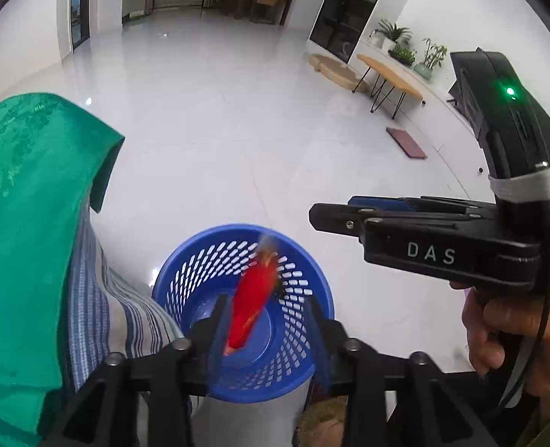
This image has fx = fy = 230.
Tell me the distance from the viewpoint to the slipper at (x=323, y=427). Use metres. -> 0.294
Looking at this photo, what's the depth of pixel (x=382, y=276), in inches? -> 24.8
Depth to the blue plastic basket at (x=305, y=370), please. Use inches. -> 10.1
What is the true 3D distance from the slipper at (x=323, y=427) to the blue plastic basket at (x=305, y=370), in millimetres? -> 188
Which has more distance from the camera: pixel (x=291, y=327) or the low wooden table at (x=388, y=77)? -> low wooden table at (x=388, y=77)
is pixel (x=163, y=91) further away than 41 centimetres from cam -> Yep
